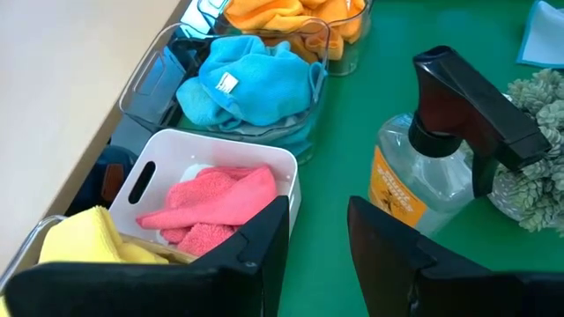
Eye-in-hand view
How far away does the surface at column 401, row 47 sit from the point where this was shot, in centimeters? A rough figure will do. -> Roughly 44 centimeters.
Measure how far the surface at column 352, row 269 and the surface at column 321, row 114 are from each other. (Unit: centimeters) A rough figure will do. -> It's about 21 centimeters.
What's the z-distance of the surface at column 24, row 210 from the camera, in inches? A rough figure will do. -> Maybe 16 inches.
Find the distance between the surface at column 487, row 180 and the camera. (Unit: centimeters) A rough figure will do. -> It's roughly 15 centimeters from the lens.
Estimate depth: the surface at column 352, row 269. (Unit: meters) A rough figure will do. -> 0.31 meters from the camera.
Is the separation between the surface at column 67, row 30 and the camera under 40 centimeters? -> No
